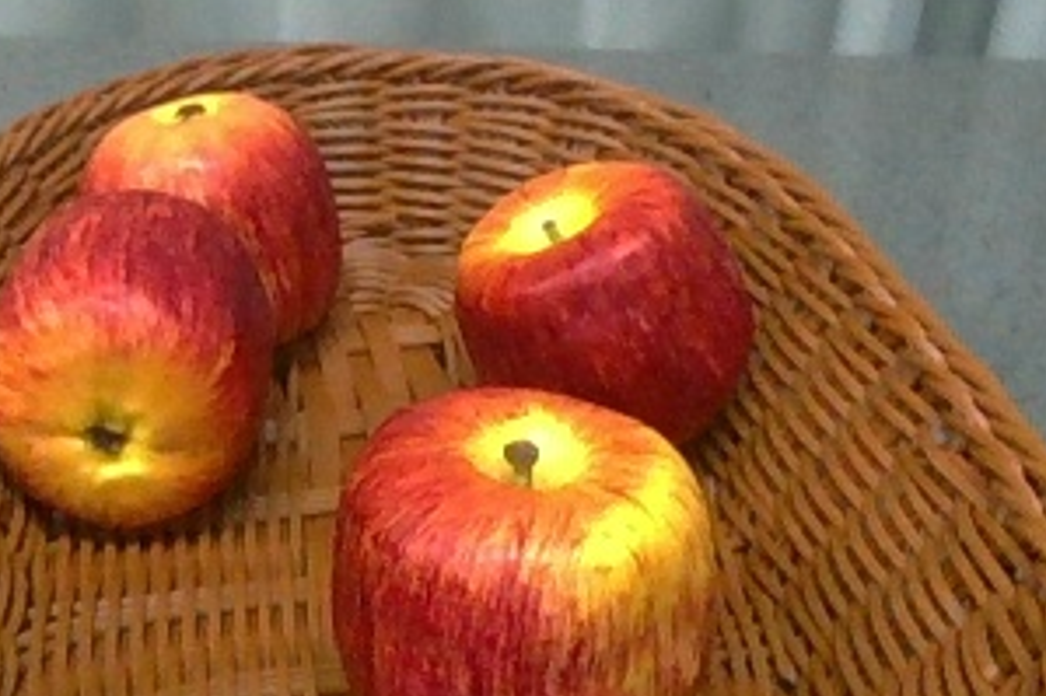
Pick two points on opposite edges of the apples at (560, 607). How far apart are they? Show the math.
Physical size: about 6.5 cm
Edges: (334, 563), (708, 637)
Size in pixels = sqrt((708 - 334)^2 + (637 - 563)^2) = 381 px
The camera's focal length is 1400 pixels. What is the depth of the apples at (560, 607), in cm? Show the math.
Depth = focal length * physical size / size in pixels = 1400 * 6.5 / 381 = 23.9 cm
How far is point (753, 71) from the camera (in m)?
0.637
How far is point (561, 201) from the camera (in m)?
0.328
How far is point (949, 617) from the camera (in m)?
0.252
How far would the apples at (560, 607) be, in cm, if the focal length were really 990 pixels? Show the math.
Depth = focal length * physical size / size in pixels = 990 * 6.5 / 381 = 16.9 cm
